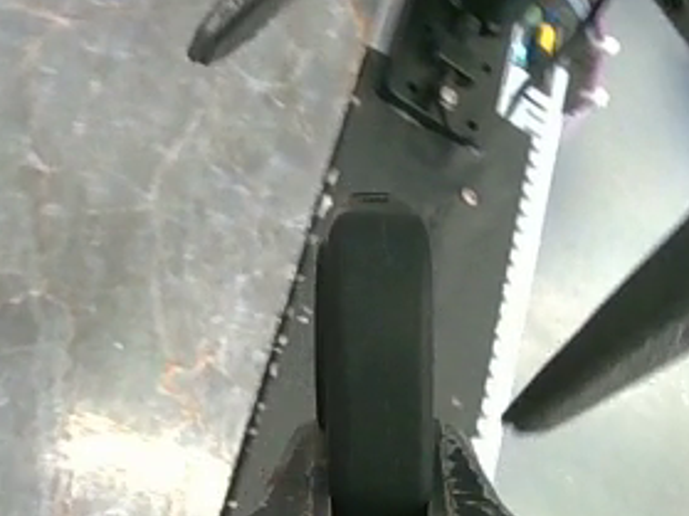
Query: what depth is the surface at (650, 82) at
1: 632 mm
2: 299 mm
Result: 1
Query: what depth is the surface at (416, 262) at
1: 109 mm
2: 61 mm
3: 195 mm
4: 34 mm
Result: 1
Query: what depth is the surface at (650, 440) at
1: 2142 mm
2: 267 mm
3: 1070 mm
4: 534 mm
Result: 4
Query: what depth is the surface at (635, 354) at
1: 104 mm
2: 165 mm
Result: 2
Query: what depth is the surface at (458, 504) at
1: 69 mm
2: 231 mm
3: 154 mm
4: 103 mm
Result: 4
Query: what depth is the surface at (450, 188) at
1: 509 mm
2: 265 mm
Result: 1
